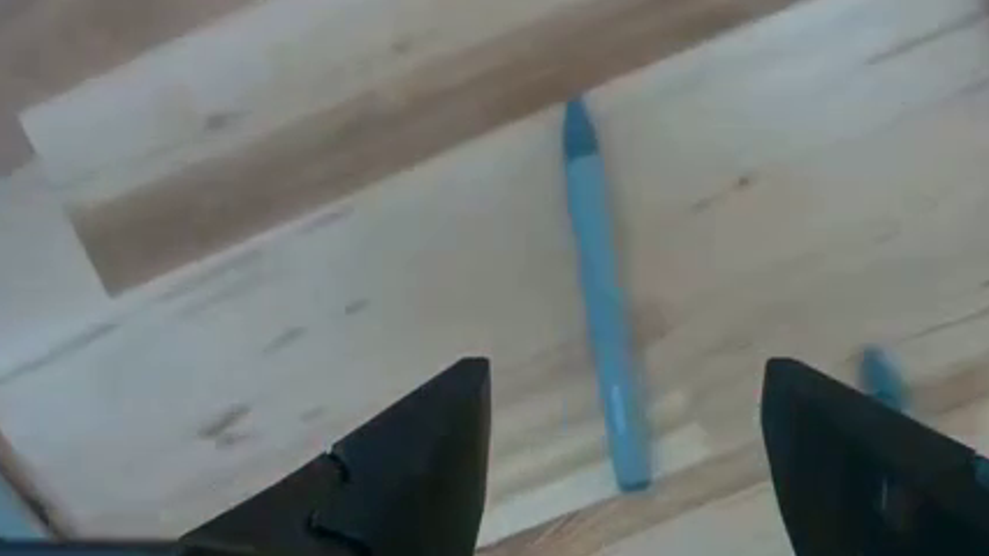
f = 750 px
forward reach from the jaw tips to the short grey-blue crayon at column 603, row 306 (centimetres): 5.8
